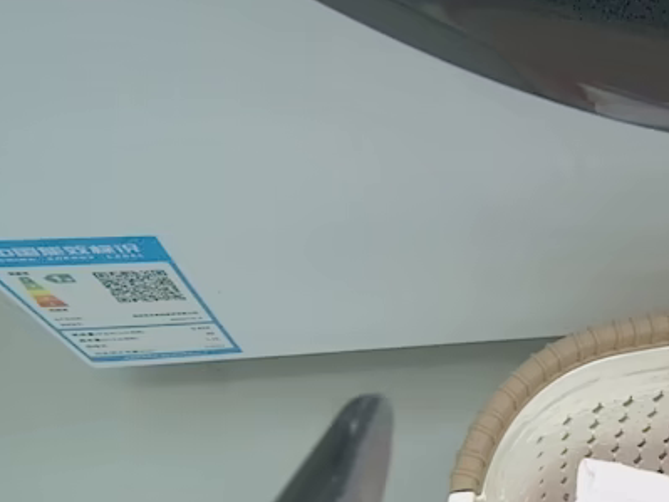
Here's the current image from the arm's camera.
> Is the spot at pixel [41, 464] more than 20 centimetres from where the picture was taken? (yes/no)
Yes.
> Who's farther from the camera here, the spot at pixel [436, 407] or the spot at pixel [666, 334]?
The spot at pixel [436, 407].
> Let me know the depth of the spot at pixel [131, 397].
Roughly 45.5 centimetres.
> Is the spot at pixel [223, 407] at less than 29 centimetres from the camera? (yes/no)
No.
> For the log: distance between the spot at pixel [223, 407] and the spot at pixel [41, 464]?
Roughly 9.1 centimetres.
